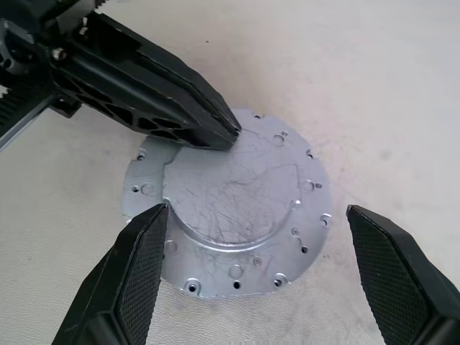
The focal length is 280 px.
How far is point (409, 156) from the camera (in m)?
0.20
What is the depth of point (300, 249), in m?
0.11
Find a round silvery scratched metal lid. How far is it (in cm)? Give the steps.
Pixel: (251, 205)
Opposite edges: (210, 151), (257, 293)
Size in pixels = √((257 − 210)² + (293 − 151)²) = 150 px
Actual size ≈ 6.2 cm
Depth = focal length × actual size ÷ size in pixels = 280 × 6.2 ÷ 150 = 11.6 cm
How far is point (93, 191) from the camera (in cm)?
15.5
